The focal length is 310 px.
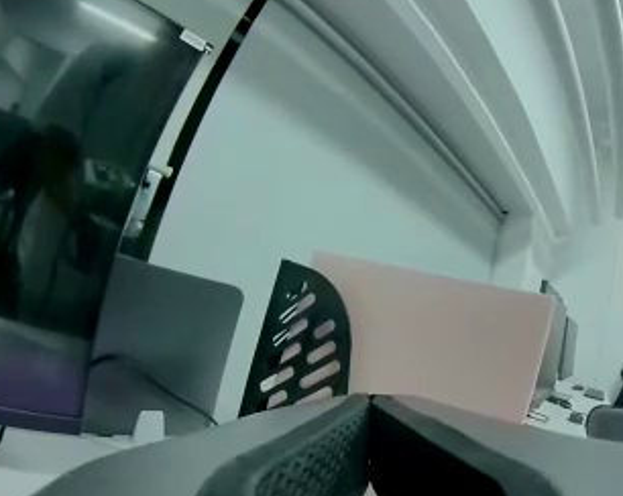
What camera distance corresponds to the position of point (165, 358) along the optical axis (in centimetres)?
38.7

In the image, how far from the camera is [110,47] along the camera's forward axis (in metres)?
0.202

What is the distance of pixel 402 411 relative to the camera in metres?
0.090

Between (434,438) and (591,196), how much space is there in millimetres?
2252

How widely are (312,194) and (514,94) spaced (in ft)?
3.223

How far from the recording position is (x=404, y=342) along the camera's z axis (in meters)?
0.235

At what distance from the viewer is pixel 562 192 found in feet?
5.376

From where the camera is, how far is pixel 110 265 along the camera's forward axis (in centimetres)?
23.3

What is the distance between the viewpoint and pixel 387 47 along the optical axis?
828 millimetres

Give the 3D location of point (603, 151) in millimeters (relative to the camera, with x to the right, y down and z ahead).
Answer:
(2534, -874, 1884)

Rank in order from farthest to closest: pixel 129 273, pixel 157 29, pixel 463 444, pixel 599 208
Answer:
pixel 599 208
pixel 129 273
pixel 157 29
pixel 463 444

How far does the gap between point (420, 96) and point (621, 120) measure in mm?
937

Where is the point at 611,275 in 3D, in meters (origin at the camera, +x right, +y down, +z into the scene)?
(2.365, 0.238, 1.733)

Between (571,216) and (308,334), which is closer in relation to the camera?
(308,334)

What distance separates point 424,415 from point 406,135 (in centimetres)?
114.8

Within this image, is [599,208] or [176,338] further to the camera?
[599,208]

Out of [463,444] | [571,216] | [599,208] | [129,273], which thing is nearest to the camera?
[463,444]

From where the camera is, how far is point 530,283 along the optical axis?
1.616 metres

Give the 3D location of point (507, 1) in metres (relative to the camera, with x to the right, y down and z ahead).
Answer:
(0.614, -0.836, 0.711)

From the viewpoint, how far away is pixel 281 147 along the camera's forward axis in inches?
30.69

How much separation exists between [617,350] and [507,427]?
2792 millimetres

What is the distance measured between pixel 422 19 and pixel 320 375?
1006 mm

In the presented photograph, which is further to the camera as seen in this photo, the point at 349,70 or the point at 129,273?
the point at 349,70
